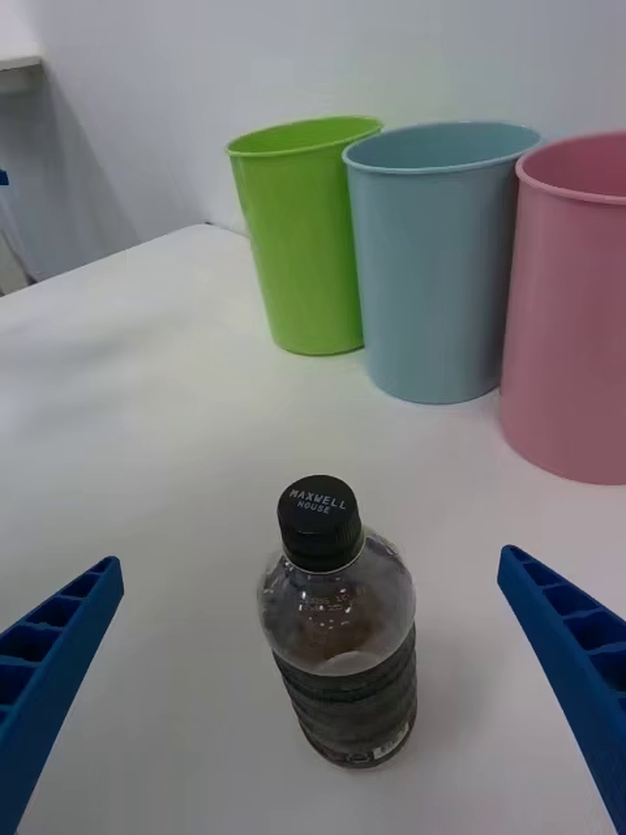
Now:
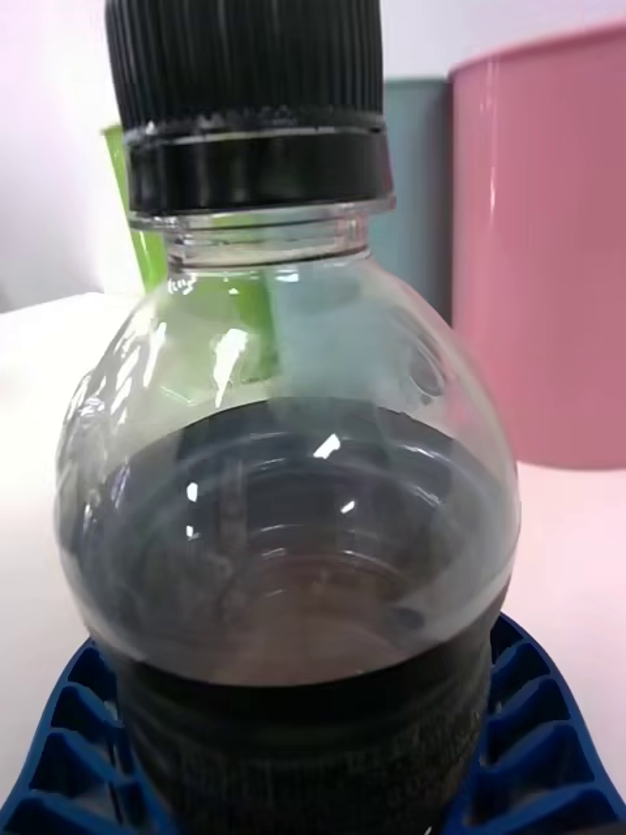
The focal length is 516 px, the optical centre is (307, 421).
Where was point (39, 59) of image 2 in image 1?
out of view
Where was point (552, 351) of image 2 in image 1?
[574, 395]
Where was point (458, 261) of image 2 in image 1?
[513, 307]
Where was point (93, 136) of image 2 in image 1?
[203, 75]
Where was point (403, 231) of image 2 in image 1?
[474, 267]
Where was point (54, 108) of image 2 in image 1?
[166, 42]
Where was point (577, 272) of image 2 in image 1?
[599, 345]
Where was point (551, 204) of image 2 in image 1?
[583, 294]
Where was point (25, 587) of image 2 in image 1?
[193, 526]
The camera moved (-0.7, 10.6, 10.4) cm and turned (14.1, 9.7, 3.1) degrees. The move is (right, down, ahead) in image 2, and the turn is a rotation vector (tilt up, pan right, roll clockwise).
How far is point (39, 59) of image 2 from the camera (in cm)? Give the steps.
In image 1: out of view, so can't triangulate
Estimated depth ≈ 78.3 cm
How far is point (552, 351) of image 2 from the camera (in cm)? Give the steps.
In image 1: (574, 395)
Lens distortion: small
Without the rotation = (574, 395) rotated by (-14.1, -9.7, -3.1) degrees = (476, 509)
Disparity in y = 509 − 351 = 158 px
Pixels from centre = 509 − 421 = 88 px
Depth = (focal length × move down − pixels from centre × move ahead) ÷ disparity = (516 × 10.6 − 88 × 10.4) ÷ 158 = (5469.6 − 915.2) ÷ 158 = 4554.4 ÷ 158 = 28.8 cm
